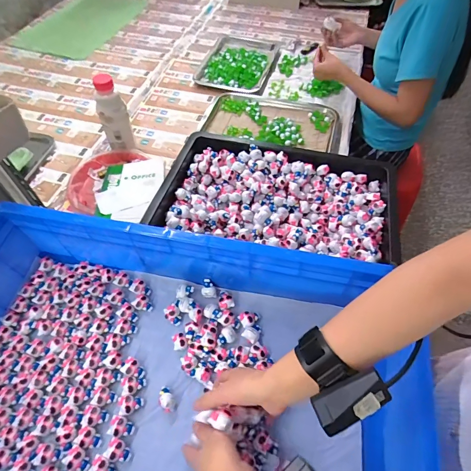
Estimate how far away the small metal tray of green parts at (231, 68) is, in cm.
108.2
